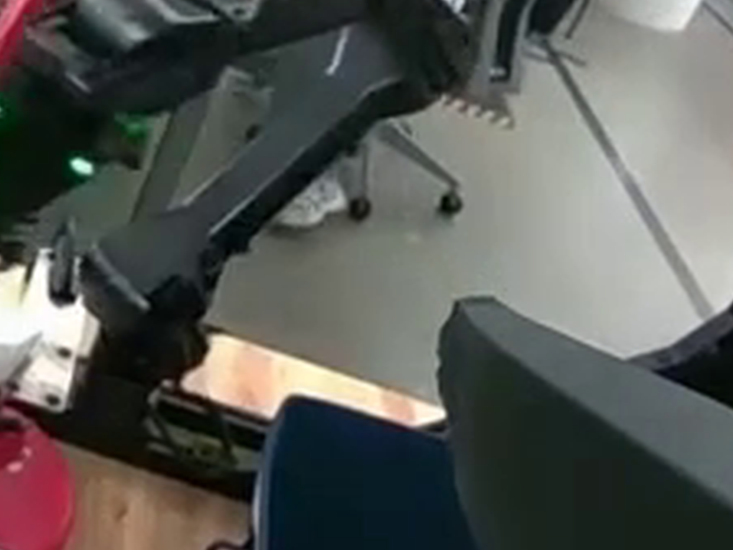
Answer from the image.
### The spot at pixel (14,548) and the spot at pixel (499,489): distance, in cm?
56.1 centimeters

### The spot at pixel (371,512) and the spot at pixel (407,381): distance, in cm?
183.6 centimeters

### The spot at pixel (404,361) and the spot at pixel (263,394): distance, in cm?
174.1 centimeters

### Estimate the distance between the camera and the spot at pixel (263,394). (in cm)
86.6 centimeters

